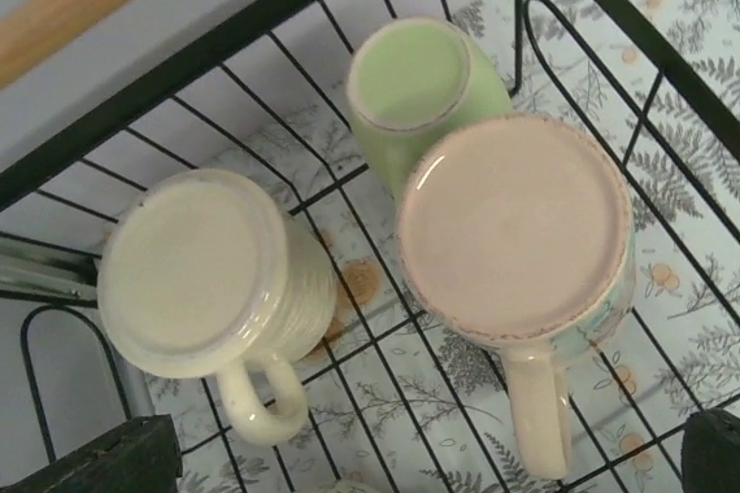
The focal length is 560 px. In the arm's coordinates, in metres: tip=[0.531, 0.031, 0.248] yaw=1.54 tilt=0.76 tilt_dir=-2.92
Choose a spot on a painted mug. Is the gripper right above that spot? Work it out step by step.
Painted mug: pixel (514, 209)
Going straight down, the gripper lands at: (505, 424)
Offset right in the image ≈ 0.012 m
Offset up in the image ≈ 0.065 m
Image right, in the arm's axes = (cos(yaw), sin(yaw)) = (cos(1.54), sin(1.54)) = (0.031, 1.000)
Image up, in the arm's axes = (-sin(yaw), cos(yaw)) = (-1.000, 0.031)
Move = offset right × image right + offset up × image up = 0.012 × (0.031, 1.000) + 0.065 × (-1.000, 0.031) = (-0.065, 0.014) m
New position = tip + move = (0.531, 0.031) + (-0.065, 0.014) = (0.466, 0.045) m
Length of the move = √((-0.065)² + 0.014²) = 0.066 m
Lined up (within 0.02 m)? 0.066 ≥ 0.02, so no
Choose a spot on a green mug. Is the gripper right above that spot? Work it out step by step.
Green mug: pixel (426, 88)
Going straight down, the gripper lands at: (505, 424)
Offset right in the image ≈ -0.024 m
Offset up in the image ≈ 0.135 m
Image right, in the arm's axes = (cos(yaw), sin(yaw)) = (cos(1.54), sin(1.54)) = (0.031, 1.000)
Image up, in the arm's axes = (-sin(yaw), cos(yaw)) = (-1.000, 0.031)
Move = offset right × image right + offset up × image up = -0.024 × (0.031, 1.000) + 0.135 × (-1.000, 0.031) = (-0.136, -0.020) m
New position = tip + move = (0.531, 0.031) + (-0.136, -0.020) = (0.395, 0.011) m
Length of the move = √((-0.136)² + (-0.020)²) = 0.137 m
Lined up (within 0.02 m)? 0.137 ≥ 0.02, so no
